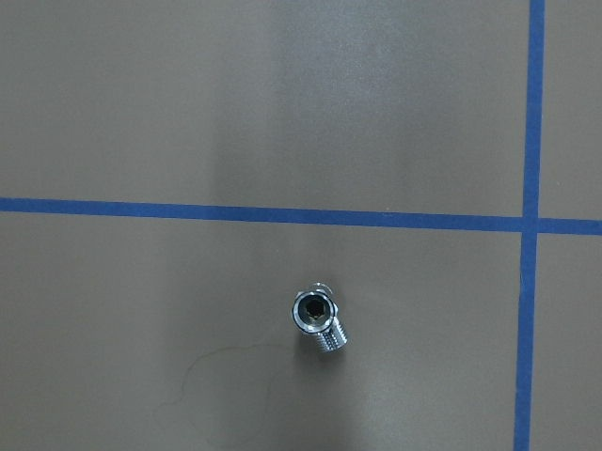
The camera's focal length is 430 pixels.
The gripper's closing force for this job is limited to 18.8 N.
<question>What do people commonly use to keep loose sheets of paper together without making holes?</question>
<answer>A paper clip</answer>
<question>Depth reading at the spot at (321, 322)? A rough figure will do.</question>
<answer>Close to 10 inches.</answer>
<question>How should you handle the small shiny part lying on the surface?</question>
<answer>Grip it firmly but gently around its sides, since its smooth, rounded shape could slip or roll.</answer>
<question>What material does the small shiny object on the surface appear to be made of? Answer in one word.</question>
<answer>Metal</answer>
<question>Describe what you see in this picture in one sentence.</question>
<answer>A small, shiny silver fitting-like part with a round opening sits on a plain grey-brown surface marked with crossing blue lines.</answer>
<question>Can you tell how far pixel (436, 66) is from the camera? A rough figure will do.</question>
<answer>It's 12 inches away.</answer>
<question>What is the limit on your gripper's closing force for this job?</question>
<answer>18.8 N</answer>
